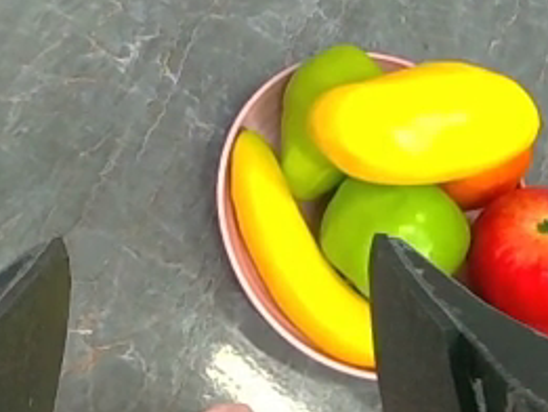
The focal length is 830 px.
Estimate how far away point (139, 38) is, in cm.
51.5
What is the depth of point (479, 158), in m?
0.412
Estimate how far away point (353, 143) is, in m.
0.404
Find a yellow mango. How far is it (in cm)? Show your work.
Location: (439, 120)
Endpoints: (324, 153), (531, 96)
Span in the image = sqrt((531 - 324)^2 + (153 - 96)^2) = 215 px
Physical span ≈ 11.1 cm
Distance = focal length * physical span / span in the image = 830 * 11.1 / 215 = 42.9 cm
